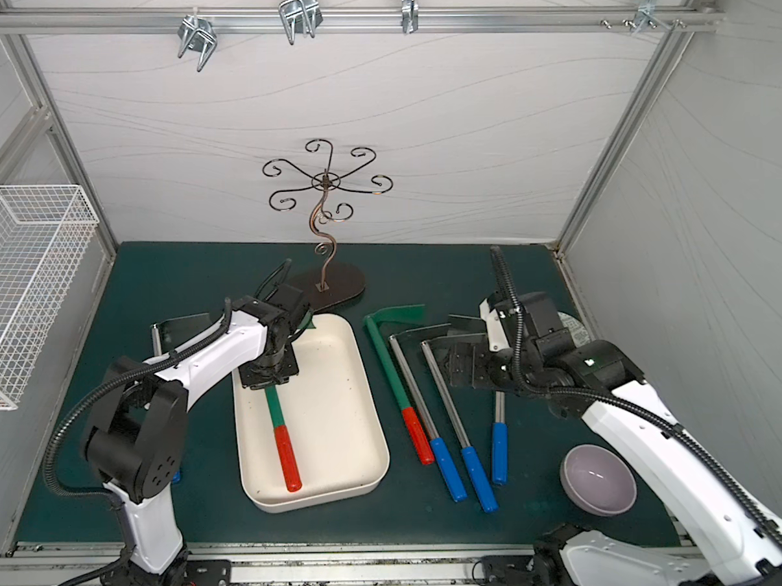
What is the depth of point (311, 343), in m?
1.03
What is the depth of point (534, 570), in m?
0.74
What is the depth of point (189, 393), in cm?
49.6
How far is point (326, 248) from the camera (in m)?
1.04
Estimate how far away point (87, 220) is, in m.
0.79
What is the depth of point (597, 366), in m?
0.52
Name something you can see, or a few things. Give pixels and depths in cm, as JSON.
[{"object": "white wire basket", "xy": [9, 257], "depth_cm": 77.7}, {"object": "metal jewelry tree stand", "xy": [324, 179], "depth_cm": 90.9}, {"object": "purple bowl", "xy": [604, 482], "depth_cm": 83.6}]
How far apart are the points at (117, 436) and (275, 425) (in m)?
0.38
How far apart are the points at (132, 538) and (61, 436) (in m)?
0.25
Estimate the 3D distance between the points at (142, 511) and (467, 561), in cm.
55.2
